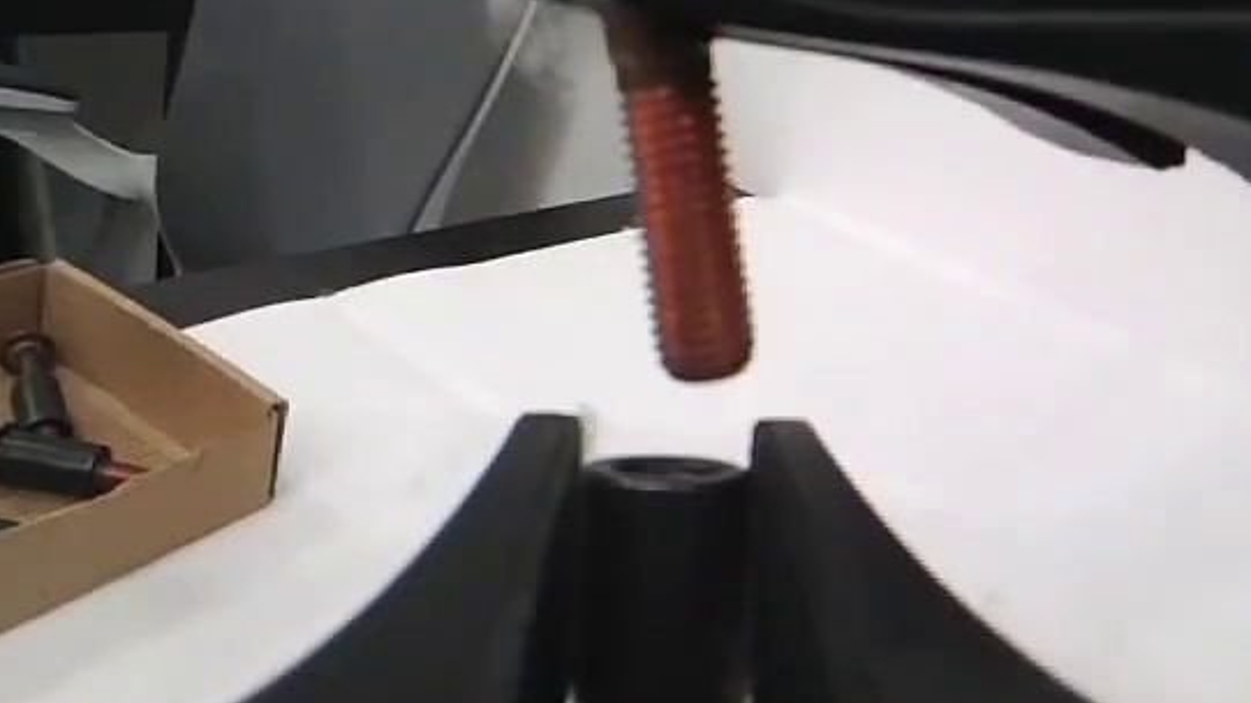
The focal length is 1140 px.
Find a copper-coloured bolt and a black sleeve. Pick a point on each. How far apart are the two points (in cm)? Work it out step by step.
Copper-coloured bolt: at (685, 239), depth ≈ 9.1 cm
Black sleeve: at (662, 620), depth ≈ 10.0 cm
Difference across the image ≈ 3.4 cm
Depth difference = 10.0 - 9.1 = 0.9 cm
Total distance = sqrt(difference across the image^2 + depth difference^2) = sqrt(3.4^2 + 0.9^2) = 3.5 cm
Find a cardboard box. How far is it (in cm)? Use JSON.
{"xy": [174, 415], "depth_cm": 44.4}
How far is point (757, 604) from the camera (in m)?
0.107
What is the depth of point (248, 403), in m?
0.418
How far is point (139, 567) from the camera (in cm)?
37.7
